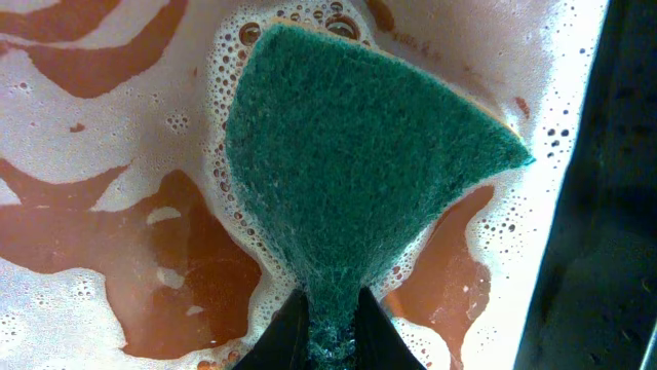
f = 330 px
| closer: the spot at pixel (504, 288) or the green sponge @ (359, 154) | The green sponge @ (359, 154). |
| the spot at pixel (536, 80) distance from viewpoint | 0.091 m. |
| farther from viewpoint the spot at pixel (522, 349) vs the spot at pixel (115, 90) | The spot at pixel (522, 349). |
| depth of the spot at pixel (601, 295) | 0.086 m. |
| the spot at pixel (67, 93) depth from viewpoint | 0.079 m. |
| the spot at pixel (106, 87) distance to camera | 0.080 m. |
